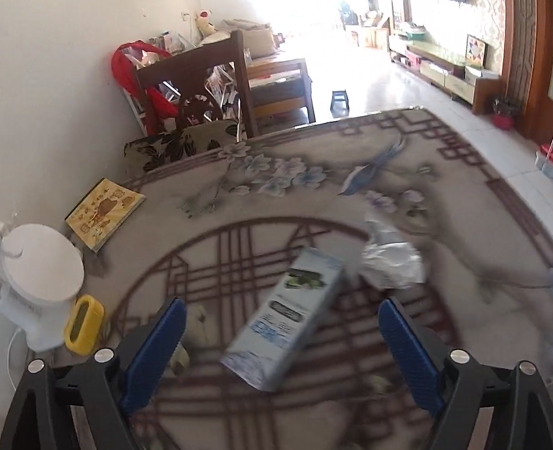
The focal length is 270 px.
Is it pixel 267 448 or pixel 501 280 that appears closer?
pixel 267 448

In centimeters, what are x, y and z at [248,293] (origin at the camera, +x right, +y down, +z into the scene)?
(-3.3, 8.0, 30.9)

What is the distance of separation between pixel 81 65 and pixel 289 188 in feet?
2.687

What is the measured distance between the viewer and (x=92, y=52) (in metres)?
0.639

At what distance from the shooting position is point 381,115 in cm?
52.8

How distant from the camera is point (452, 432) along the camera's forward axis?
0.130 feet

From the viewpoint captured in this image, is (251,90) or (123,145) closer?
(123,145)

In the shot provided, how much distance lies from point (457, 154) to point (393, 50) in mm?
3617

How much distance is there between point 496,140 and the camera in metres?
1.557

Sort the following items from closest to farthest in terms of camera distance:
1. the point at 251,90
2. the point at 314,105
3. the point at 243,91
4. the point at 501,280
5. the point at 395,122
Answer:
the point at 501,280, the point at 395,122, the point at 243,91, the point at 251,90, the point at 314,105

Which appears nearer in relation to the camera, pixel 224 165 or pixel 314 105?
pixel 224 165

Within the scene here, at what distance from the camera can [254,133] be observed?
880 millimetres

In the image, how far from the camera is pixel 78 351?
269mm

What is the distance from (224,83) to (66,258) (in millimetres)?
1582

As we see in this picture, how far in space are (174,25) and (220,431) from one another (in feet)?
7.553

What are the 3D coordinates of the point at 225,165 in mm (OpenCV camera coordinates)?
(-97, -114, 507)

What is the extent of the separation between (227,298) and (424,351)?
265 millimetres

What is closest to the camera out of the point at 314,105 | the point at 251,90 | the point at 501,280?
the point at 501,280

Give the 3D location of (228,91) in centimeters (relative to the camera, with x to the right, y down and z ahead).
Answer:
(-30.6, -83.8, 153.4)

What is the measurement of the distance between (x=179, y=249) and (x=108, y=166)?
58.9 centimetres

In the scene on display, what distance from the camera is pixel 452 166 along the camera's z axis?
379 millimetres

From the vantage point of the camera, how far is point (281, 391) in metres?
0.225

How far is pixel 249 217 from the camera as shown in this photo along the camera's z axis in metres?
0.395
